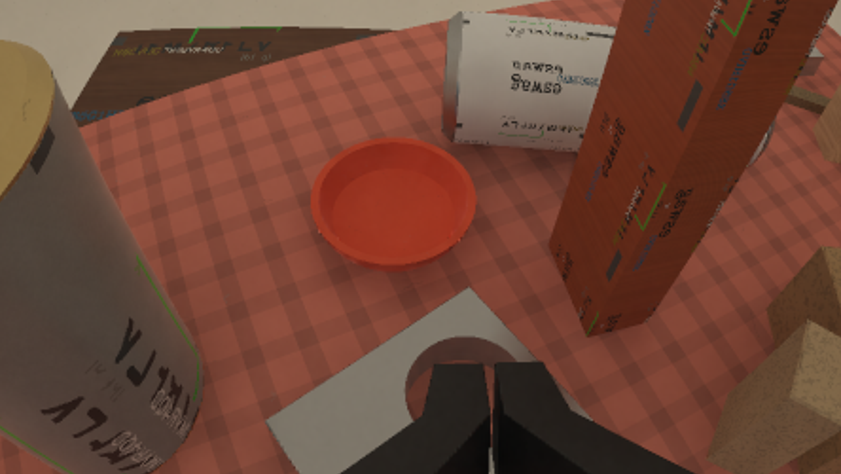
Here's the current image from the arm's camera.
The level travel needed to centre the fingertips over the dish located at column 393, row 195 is 104 mm.
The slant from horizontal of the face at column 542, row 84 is 52 degrees.
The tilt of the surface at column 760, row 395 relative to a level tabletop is 90 degrees.
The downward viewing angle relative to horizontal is 54 degrees.
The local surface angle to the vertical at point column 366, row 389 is 90 degrees.
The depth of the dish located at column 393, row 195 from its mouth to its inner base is 11 mm.
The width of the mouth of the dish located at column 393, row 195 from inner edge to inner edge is 53 mm.
